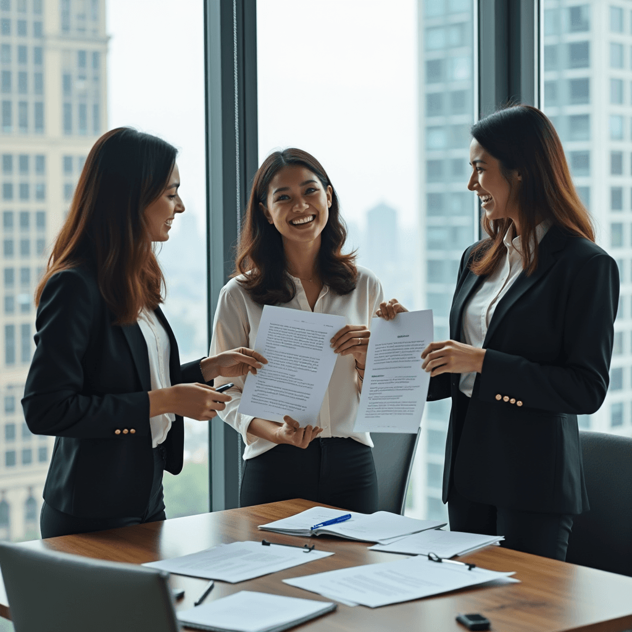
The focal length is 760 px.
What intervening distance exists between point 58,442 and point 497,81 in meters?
2.91

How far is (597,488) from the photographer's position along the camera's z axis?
228 centimetres

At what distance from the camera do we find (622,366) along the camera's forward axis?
147 inches

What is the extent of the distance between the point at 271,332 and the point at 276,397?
0.20 meters

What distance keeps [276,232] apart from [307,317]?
52 cm

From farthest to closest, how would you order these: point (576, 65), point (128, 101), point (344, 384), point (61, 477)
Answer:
point (576, 65), point (128, 101), point (344, 384), point (61, 477)

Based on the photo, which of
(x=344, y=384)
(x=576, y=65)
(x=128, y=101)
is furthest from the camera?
(x=576, y=65)

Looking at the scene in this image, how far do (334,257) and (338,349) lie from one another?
0.51 meters

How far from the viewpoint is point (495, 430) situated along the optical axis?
2.14 meters

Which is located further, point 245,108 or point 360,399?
point 245,108

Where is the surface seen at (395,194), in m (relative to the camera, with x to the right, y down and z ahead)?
(0.41, -0.62, 3.90)

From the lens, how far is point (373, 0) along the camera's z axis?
147 inches

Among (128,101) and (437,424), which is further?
(437,424)

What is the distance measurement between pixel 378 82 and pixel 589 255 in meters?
2.03

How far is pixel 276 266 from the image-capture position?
2635 millimetres

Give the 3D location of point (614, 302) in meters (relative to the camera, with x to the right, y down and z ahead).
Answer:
(0.82, -0.04, 2.09)

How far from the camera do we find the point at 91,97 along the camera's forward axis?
2.94m

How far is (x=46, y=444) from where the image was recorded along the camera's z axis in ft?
9.36

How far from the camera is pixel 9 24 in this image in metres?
2.72

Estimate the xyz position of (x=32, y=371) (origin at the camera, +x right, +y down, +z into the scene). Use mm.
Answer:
(-708, 140, 1897)

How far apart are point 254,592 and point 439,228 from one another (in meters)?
2.82

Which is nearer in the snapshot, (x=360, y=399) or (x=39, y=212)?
(x=360, y=399)

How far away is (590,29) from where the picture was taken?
3693 millimetres
